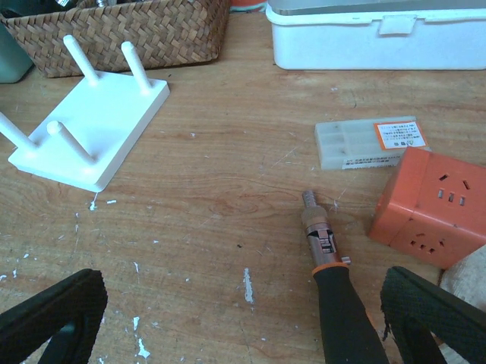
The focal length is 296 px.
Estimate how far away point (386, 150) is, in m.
0.269
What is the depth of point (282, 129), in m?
0.320
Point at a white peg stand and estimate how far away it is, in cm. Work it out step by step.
Location: (106, 121)
Endpoints: (36, 174), (126, 41)
Apparent size = √((126 - 36)² + (174 - 41)²) = 161 px
Real size ≈ 17.3 cm
Depth = focal length · real size / apparent size = 296 · 17.3 / 161 = 31.8 cm
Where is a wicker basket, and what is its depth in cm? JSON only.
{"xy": [152, 34], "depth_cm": 35.1}
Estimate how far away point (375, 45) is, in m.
0.324
